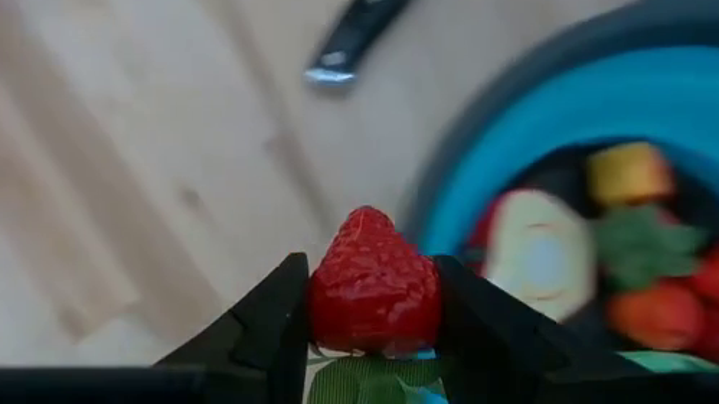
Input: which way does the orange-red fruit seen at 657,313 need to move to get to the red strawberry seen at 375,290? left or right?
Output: Left
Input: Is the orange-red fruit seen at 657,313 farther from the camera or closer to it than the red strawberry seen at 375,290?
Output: Farther
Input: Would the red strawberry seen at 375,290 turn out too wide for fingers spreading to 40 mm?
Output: No
